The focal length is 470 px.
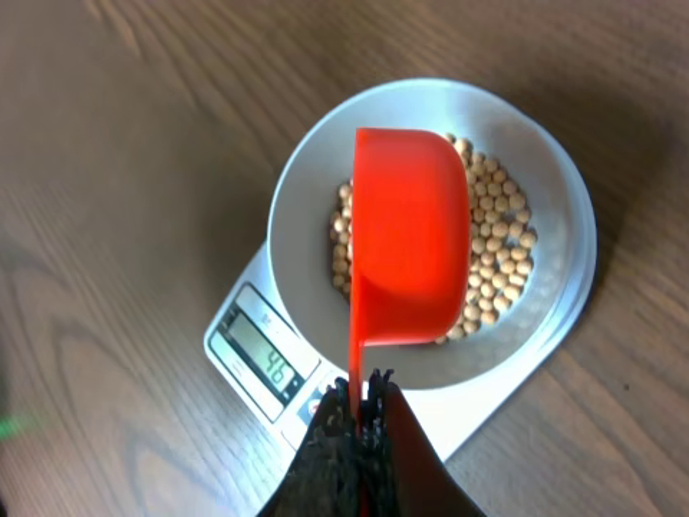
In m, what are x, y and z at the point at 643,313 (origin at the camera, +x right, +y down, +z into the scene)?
(0.139, 0.026, 0.214)

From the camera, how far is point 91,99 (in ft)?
1.237

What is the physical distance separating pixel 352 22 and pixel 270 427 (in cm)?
25.0

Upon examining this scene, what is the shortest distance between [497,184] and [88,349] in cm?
33.0

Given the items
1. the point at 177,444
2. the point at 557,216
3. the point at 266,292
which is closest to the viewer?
the point at 557,216

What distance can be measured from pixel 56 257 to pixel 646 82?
425 mm

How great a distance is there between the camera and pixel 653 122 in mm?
216

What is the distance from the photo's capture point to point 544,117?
0.774 feet

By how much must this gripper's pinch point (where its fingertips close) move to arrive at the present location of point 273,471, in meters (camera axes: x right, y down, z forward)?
(-0.045, 0.099, 0.196)

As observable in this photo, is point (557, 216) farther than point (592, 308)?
No

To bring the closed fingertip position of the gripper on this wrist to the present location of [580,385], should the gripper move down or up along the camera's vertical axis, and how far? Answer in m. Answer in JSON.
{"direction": "down", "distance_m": 0.027}

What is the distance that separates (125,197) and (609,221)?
325mm

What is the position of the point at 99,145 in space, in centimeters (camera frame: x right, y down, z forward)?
(-19.5, -9.0, 37.0)

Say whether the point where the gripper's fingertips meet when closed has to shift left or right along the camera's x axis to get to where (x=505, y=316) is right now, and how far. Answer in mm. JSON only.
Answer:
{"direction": "right", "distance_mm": 68}

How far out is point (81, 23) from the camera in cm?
38.7

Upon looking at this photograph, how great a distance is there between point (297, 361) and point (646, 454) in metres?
0.176

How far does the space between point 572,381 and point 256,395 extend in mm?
174

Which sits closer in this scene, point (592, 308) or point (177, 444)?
point (592, 308)

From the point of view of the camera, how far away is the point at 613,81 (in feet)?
0.734

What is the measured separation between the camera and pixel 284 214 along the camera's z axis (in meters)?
0.203

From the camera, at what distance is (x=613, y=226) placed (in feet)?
0.724

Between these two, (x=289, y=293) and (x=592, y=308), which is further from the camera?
(x=592, y=308)

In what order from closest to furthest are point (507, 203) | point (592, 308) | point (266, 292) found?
point (507, 203) → point (592, 308) → point (266, 292)

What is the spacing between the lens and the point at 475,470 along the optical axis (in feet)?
0.792

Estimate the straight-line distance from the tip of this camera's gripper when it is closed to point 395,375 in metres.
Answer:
0.089

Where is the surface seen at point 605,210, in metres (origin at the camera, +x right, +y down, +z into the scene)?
(0.126, -0.023, 0.223)

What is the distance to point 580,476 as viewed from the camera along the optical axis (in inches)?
8.72
